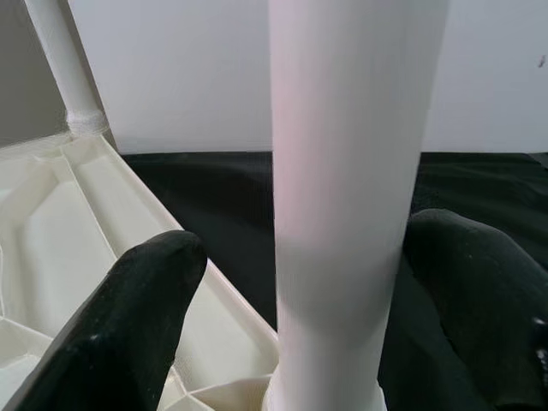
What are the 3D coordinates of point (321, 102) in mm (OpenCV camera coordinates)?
(9, -19, 67)

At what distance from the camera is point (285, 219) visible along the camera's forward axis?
83 mm

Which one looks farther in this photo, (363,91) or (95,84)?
(95,84)

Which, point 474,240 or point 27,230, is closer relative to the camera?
point 474,240

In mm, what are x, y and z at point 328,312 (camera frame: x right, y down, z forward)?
(13, 28, 87)

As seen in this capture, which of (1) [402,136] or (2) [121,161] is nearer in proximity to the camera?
(1) [402,136]

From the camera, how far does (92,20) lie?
0.395 m

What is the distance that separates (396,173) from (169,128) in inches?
15.99

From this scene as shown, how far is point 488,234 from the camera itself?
2.84 inches

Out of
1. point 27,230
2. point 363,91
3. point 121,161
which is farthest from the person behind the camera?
point 121,161

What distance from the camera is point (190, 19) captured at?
379 mm

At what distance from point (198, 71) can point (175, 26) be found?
52mm

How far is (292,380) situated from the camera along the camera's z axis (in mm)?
106

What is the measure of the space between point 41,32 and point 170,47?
15.0 centimetres

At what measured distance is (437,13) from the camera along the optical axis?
0.061 metres

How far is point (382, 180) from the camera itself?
0.072 meters

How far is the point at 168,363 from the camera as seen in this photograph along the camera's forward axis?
74 millimetres

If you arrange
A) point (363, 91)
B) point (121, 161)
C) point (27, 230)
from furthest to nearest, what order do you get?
point (121, 161), point (27, 230), point (363, 91)

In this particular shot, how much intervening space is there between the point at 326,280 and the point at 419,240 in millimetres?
25

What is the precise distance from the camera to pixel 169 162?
41.8 centimetres

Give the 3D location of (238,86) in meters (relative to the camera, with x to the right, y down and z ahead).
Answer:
(-0.043, -0.130, 0.403)

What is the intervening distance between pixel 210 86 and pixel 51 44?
191 millimetres

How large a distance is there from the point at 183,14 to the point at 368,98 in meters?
0.382
